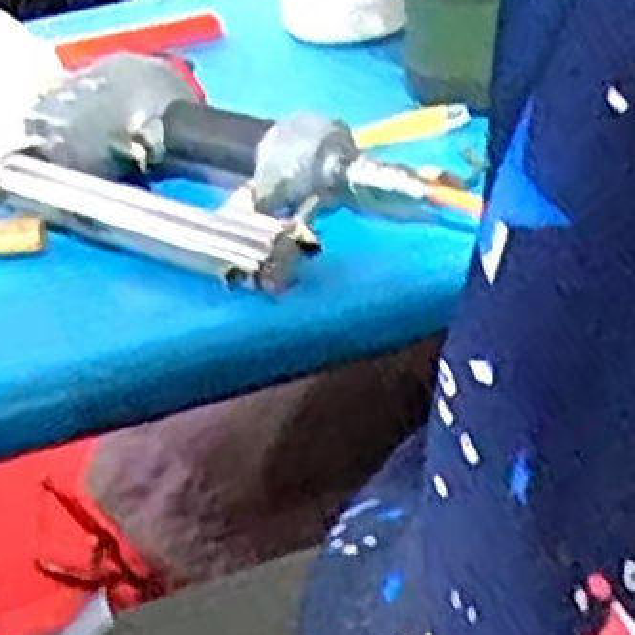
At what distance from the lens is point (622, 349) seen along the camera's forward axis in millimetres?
191

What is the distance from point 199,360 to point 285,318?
5.0 cm

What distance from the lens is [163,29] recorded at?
1.109 meters

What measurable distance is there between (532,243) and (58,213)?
581 millimetres

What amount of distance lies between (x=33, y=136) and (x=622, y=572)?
672 mm

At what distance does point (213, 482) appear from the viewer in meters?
1.120

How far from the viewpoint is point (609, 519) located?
189 millimetres

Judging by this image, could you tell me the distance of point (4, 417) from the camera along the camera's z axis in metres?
0.622

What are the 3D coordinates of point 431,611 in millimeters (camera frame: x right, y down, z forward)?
(32, 82, 368)

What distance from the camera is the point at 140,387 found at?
648 mm

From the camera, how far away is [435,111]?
85.9cm

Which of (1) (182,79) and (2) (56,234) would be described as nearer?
(2) (56,234)

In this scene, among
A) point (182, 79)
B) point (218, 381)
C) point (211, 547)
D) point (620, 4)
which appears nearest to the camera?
point (620, 4)

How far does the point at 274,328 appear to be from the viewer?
0.672 meters

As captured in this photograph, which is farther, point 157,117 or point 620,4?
point 157,117

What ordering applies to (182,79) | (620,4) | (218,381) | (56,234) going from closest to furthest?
(620,4), (218,381), (56,234), (182,79)

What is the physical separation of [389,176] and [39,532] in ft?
2.187

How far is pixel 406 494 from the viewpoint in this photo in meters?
0.471

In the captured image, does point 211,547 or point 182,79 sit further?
point 211,547

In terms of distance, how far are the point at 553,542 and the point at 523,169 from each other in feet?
0.189

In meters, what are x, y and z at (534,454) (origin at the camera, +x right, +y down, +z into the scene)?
(0.035, 0.022, 0.210)

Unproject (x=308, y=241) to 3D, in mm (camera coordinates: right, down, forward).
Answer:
(-5, -39, 684)

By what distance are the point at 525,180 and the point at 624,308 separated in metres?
0.027
